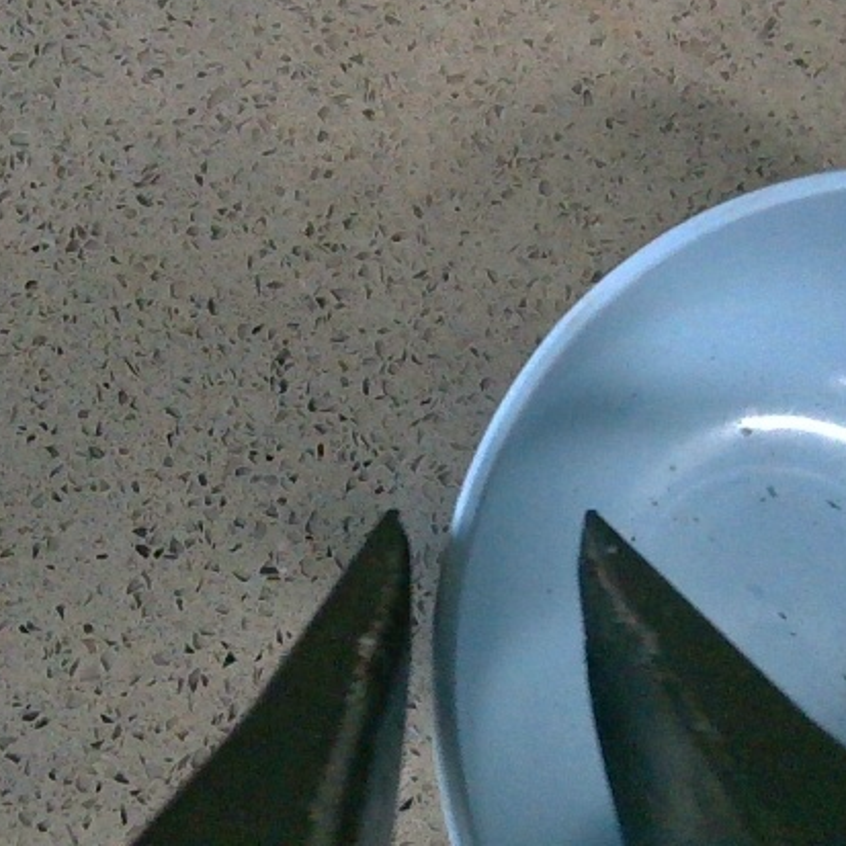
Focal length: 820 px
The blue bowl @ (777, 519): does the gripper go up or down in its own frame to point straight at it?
Down.
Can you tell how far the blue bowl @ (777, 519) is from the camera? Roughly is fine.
~150 millimeters.
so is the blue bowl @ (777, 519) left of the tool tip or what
Nope.
